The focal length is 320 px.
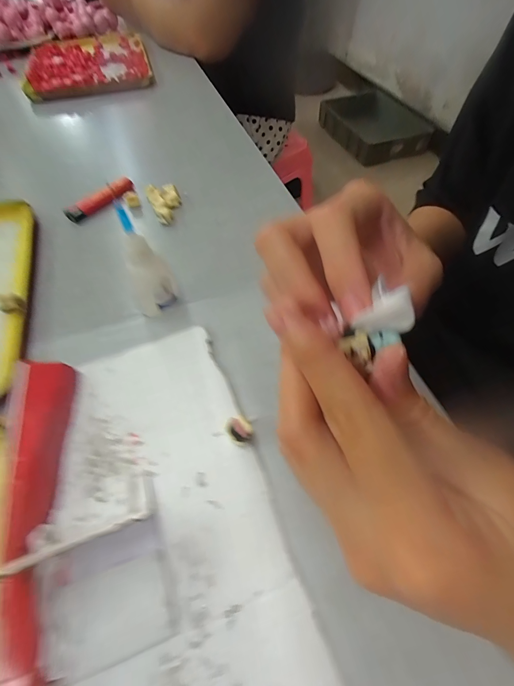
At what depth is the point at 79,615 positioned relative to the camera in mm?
151

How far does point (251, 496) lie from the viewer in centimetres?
18.7

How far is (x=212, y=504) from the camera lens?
7.27 inches

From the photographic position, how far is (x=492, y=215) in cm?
23.3

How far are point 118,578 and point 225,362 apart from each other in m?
0.137

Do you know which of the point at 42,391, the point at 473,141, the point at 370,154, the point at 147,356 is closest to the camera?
the point at 42,391

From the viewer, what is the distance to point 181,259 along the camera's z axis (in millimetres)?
293

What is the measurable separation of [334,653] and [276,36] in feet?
3.127

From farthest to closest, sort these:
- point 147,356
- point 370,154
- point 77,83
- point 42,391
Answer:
1. point 370,154
2. point 77,83
3. point 147,356
4. point 42,391

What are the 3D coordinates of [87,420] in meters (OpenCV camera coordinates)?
(-0.112, 0.052, 0.213)

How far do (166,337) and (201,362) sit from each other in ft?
0.118

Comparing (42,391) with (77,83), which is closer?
(42,391)

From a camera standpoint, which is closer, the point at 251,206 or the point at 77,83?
the point at 251,206

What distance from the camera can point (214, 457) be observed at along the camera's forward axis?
0.653ft

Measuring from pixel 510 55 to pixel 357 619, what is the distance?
0.364 meters

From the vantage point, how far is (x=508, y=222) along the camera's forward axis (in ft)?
0.748

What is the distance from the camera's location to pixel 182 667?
0.147 meters

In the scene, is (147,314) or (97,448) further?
(147,314)

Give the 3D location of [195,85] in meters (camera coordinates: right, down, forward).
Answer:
(-0.109, -0.455, 0.567)

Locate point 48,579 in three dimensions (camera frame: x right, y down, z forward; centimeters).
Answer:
(-10.0, 11.3, 15.4)

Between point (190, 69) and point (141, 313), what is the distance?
569 millimetres

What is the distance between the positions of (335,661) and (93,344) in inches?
9.45

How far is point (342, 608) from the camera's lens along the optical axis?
0.515 feet
